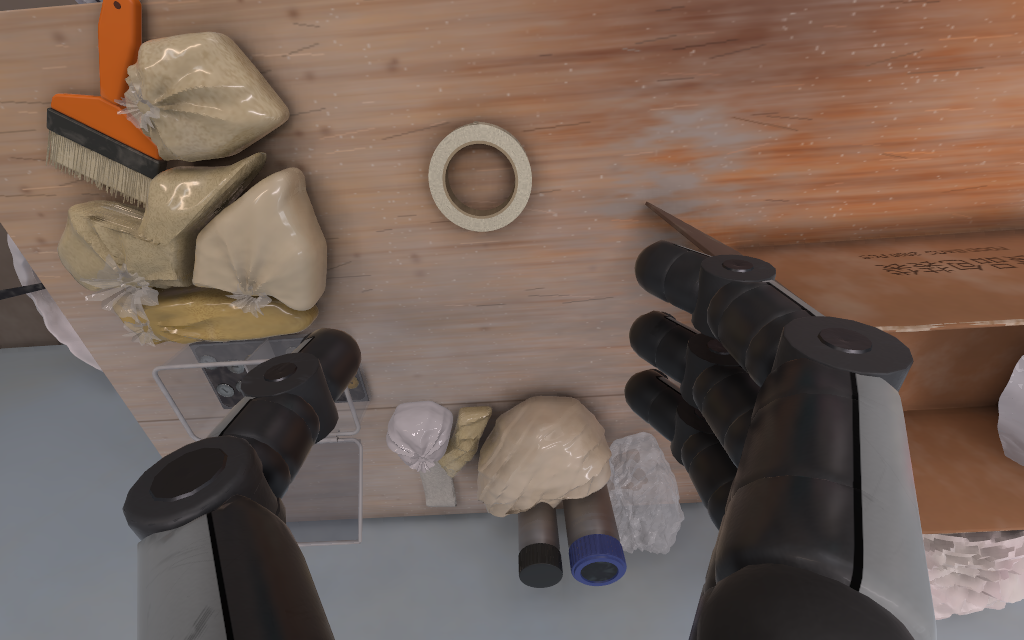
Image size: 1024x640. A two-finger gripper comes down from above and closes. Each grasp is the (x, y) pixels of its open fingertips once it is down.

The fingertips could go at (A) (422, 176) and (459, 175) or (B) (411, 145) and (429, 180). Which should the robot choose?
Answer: A

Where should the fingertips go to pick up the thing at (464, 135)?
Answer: [[422, 156], [459, 169]]

